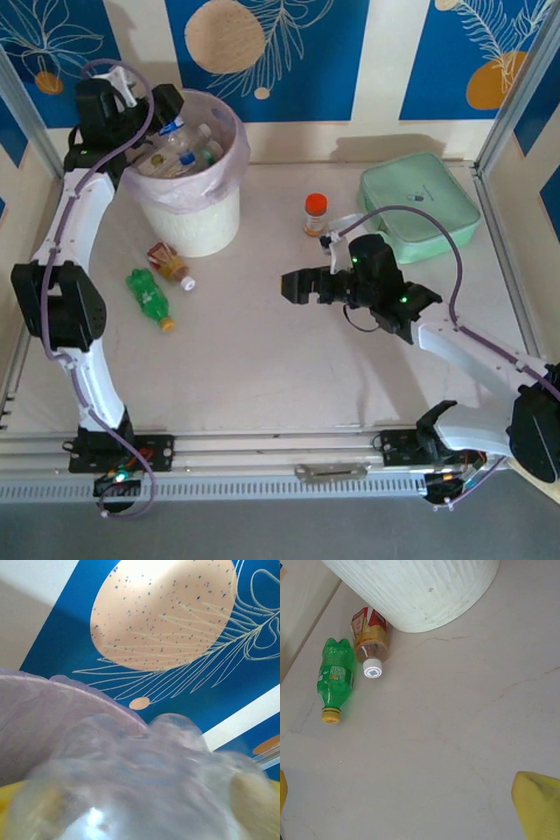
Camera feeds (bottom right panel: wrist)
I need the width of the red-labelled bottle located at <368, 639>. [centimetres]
roughly 6.0cm
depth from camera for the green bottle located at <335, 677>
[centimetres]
roughly 39.4cm
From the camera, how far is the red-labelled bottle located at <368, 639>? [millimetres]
roughly 374mm
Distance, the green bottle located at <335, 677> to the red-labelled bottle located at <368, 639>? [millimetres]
roughly 86mm
